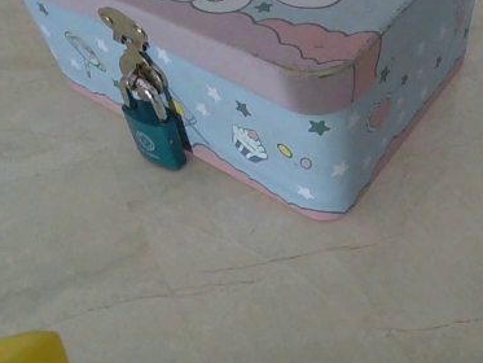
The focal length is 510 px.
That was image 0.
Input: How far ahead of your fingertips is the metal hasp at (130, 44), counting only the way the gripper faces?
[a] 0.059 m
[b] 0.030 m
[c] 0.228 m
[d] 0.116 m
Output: d
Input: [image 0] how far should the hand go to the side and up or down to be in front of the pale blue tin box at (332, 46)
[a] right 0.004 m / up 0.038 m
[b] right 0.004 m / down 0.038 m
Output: a
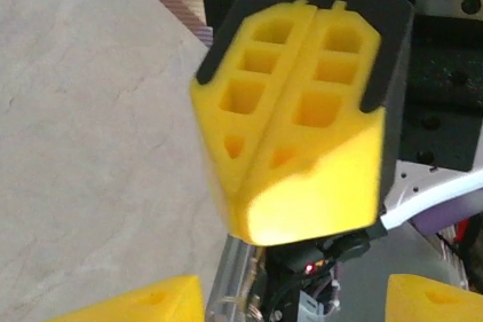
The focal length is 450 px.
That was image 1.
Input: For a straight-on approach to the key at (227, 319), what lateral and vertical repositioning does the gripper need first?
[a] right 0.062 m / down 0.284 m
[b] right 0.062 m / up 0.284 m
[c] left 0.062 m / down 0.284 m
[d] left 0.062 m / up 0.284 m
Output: c
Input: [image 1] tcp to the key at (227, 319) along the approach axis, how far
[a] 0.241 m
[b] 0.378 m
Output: a
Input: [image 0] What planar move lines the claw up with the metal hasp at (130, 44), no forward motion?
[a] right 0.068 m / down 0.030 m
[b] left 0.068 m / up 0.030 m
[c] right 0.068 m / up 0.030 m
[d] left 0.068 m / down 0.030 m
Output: b
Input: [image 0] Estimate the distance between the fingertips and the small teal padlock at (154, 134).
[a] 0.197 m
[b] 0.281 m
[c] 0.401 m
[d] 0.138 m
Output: d
